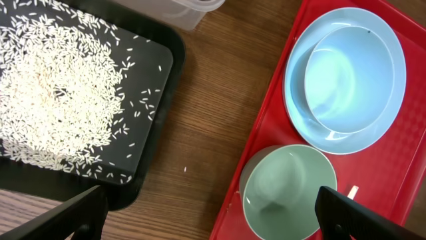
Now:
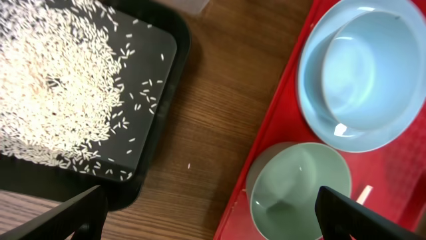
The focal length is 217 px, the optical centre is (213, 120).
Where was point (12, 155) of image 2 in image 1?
[20, 159]
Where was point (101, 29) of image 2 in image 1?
[104, 44]
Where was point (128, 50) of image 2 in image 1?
[129, 62]
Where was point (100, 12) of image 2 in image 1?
[104, 29]
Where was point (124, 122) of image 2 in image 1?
[125, 128]
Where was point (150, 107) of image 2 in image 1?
[149, 114]
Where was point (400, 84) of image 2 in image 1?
[377, 90]
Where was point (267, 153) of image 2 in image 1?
[258, 155]
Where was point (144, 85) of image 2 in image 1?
[143, 94]
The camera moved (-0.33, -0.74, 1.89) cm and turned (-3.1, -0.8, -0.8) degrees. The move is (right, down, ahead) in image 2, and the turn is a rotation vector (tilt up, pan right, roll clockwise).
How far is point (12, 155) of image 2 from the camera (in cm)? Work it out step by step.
In image 1: (20, 159)
Lens distortion: small
Without the rotation = (20, 159) rotated by (3.1, 0.8, 0.8) degrees = (26, 144)
Disparity in x = 26 − 12 = 14 px
Pixels from centre = 26 − 213 = -187 px
Depth = (focal length × move right − pixels from centre × move ahead) / disparity = (217 × (-0.33) − (-187) × 1.89) / 14 = (-71.61 − (-353.43)) / 14 = 281.82 / 14 = 20.1 cm
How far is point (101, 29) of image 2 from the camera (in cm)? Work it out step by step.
In image 1: (104, 44)
Lens distortion: small
Without the rotation = (104, 44) rotated by (3.1, 0.8, 0.8) degrees = (107, 30)
Disparity in x = 107 − 101 = 6 px, too small to triangulate
Depth ≈ 20.0 cm
